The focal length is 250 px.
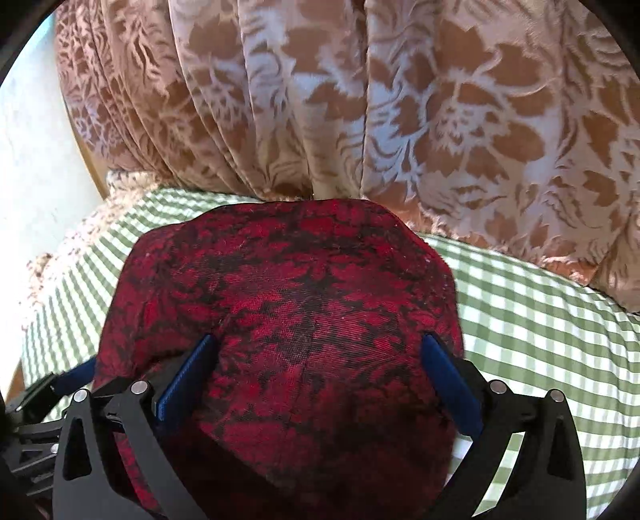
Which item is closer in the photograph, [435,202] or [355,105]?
[355,105]

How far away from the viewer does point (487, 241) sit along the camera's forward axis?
0.27m

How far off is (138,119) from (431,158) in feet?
1.70

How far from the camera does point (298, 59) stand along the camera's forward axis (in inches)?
6.68

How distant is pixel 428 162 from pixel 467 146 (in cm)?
5.6

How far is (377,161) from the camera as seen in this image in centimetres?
25.2

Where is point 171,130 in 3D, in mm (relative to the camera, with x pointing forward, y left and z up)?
(316, 252, 232)

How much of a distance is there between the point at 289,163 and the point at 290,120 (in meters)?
0.08

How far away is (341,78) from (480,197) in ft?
0.66

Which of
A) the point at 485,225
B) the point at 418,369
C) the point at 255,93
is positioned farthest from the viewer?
the point at 485,225

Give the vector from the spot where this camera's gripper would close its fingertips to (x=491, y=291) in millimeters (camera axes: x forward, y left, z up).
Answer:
(77, -172, 13)

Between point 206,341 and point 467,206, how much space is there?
0.991 feet

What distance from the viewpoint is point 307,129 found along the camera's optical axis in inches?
9.72

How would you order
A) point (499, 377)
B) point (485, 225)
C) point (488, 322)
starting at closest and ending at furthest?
point (499, 377)
point (488, 322)
point (485, 225)

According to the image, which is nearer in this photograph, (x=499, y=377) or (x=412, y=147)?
(x=499, y=377)

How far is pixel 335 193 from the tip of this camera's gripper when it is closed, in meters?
0.24

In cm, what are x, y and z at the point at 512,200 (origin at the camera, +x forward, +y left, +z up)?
(21.0, -21.6, 7.6)

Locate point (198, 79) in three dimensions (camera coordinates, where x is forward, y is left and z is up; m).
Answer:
(0.204, 0.146, 0.225)

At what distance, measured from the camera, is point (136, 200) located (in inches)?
18.68

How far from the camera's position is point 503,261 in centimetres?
23.3

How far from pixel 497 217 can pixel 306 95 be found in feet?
0.84

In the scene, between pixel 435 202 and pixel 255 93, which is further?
pixel 435 202

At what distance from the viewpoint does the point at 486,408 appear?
0.06 m

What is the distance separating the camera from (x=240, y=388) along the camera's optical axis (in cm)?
9.8

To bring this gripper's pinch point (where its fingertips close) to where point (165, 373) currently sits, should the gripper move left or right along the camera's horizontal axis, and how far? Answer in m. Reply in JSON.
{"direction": "left", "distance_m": 0.059}

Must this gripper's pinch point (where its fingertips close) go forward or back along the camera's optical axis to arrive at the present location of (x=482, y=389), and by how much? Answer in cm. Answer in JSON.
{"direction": "back", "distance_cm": 6.5}

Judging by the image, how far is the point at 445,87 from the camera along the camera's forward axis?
167mm
